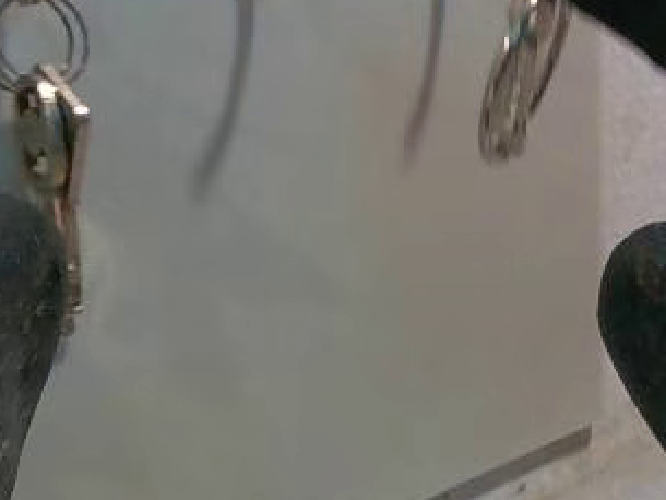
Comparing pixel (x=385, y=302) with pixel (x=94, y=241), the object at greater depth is pixel (x=385, y=302).
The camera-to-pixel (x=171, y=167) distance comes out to 8 inches.
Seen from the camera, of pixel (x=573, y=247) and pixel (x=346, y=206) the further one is pixel (x=573, y=247).
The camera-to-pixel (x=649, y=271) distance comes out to 4 inches.
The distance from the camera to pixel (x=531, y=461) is 12 inches.
